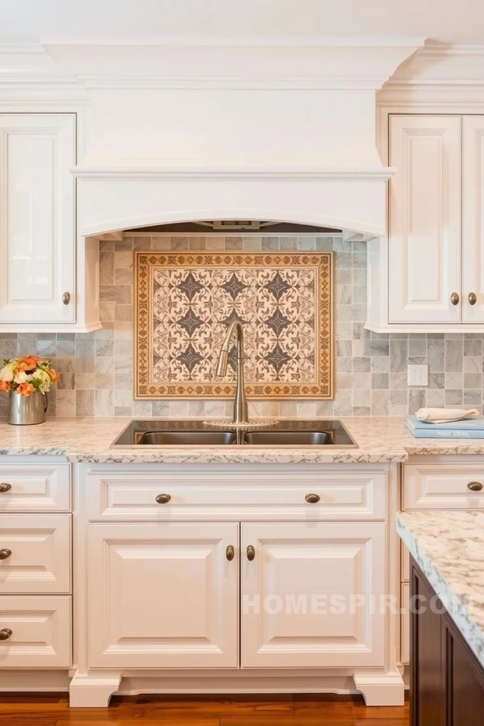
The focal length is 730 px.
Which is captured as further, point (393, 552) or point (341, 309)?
point (341, 309)

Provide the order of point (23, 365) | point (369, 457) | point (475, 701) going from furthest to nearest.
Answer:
point (23, 365), point (369, 457), point (475, 701)

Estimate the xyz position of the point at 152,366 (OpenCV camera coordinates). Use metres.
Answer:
(-0.38, 0.02, 3.14)

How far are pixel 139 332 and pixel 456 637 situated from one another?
2131 mm

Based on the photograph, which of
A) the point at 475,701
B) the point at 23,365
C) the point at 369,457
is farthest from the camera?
the point at 23,365

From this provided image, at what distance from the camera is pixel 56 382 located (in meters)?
3.11

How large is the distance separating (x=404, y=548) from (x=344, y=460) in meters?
0.40

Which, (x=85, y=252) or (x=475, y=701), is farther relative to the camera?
(x=85, y=252)

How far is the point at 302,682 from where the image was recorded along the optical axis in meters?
2.61

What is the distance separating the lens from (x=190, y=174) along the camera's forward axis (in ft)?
8.58

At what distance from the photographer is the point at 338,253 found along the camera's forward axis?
3.11 m

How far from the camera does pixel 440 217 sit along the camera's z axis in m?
2.79

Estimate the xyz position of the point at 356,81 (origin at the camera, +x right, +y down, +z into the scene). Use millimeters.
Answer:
(423, -1034, 2674)

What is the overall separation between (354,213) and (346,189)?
3.5 inches

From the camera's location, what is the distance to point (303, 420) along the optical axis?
3.11m

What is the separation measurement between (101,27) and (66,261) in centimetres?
84

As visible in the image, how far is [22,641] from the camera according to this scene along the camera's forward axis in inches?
101

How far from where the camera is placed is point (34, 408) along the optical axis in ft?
9.61

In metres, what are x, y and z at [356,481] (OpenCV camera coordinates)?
(0.39, 0.41, 2.51)

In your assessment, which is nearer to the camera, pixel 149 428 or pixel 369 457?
pixel 369 457

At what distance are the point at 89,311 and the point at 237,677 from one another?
1.47 m

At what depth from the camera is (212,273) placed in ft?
10.2

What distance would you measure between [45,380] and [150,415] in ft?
1.61
